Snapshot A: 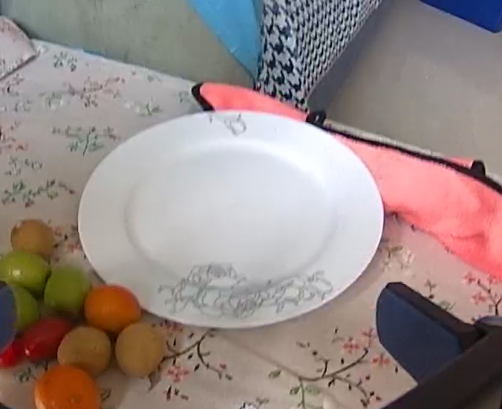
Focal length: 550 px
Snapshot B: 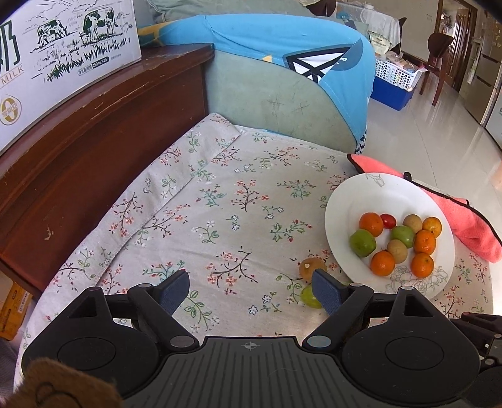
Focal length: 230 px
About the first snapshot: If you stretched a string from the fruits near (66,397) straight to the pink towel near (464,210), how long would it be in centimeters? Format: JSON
{"estimate_cm": 28.9}
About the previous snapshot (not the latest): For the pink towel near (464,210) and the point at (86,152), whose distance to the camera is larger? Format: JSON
{"estimate": "point at (86,152)"}
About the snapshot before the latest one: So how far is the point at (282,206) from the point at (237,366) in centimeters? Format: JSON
{"estimate_cm": 13.2}
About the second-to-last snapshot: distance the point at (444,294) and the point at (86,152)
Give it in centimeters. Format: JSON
{"estimate_cm": 29.9}
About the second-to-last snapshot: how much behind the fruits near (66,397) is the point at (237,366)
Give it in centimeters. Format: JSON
{"estimate_cm": 5.4}
